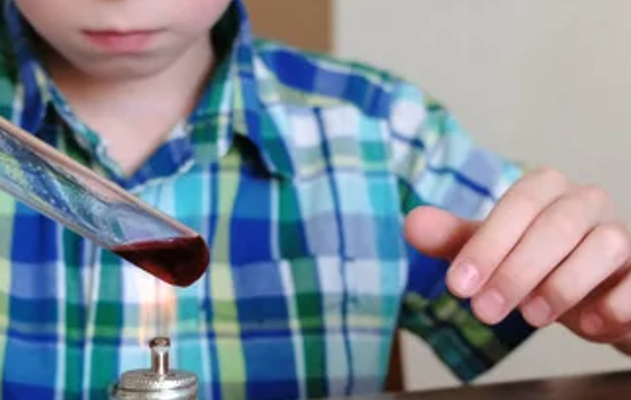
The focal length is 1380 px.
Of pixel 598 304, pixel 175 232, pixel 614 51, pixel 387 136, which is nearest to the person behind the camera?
pixel 175 232

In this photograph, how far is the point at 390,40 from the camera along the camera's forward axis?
7.09ft

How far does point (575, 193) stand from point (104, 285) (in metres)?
0.38

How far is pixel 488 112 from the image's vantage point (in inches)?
82.7

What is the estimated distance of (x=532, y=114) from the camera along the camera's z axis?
2073 millimetres

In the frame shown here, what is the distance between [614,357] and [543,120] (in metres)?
0.36

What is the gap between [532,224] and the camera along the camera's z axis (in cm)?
76

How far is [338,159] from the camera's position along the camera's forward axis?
1.11 meters

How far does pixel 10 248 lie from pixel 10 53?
0.56 feet

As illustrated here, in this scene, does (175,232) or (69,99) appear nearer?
(175,232)

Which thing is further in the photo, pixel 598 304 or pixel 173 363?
pixel 173 363

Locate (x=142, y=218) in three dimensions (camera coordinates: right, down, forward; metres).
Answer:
(-0.07, 0.01, 0.56)

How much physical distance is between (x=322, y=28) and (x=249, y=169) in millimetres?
1667

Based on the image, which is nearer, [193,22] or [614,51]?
[193,22]

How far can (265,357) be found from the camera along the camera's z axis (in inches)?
41.6

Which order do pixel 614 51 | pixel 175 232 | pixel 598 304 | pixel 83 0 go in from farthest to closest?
1. pixel 614 51
2. pixel 83 0
3. pixel 598 304
4. pixel 175 232

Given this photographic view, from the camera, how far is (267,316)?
1.06 metres

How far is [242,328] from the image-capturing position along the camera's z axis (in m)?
1.05

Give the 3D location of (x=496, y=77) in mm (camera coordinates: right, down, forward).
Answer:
(273, -185, 2095)

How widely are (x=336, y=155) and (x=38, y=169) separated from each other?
56 cm

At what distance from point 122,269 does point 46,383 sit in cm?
10

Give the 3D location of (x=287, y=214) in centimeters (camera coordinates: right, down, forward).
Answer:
(-2, 1, 109)

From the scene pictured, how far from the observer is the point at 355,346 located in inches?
42.7
